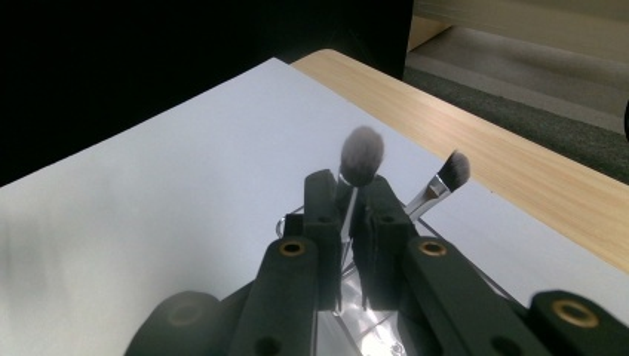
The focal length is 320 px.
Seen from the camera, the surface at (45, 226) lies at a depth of 0.346 m.
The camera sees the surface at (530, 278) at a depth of 0.223 m.
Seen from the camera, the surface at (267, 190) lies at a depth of 0.326 m.
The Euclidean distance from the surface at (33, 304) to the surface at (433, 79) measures 1.623 m.
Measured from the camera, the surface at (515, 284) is 0.223 m away.
